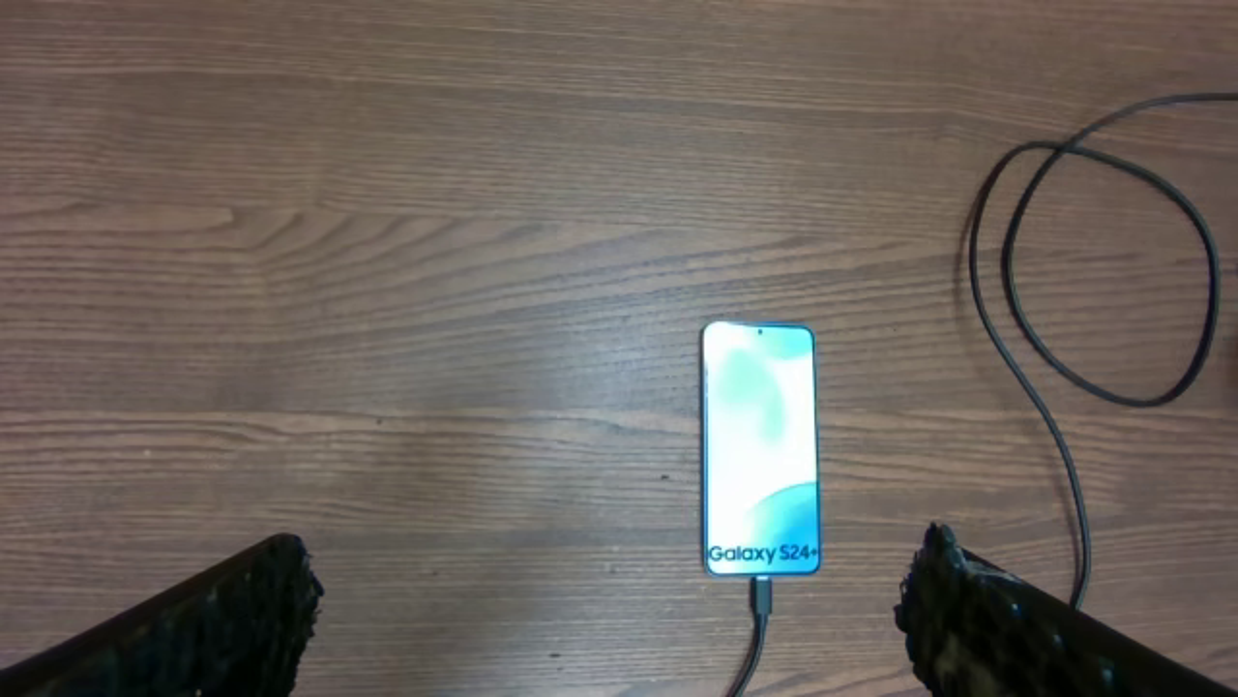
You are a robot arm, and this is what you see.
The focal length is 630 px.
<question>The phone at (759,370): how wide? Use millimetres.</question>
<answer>75 millimetres</answer>
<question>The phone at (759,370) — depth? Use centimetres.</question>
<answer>40.8 centimetres</answer>
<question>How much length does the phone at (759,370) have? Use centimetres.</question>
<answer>15.8 centimetres</answer>
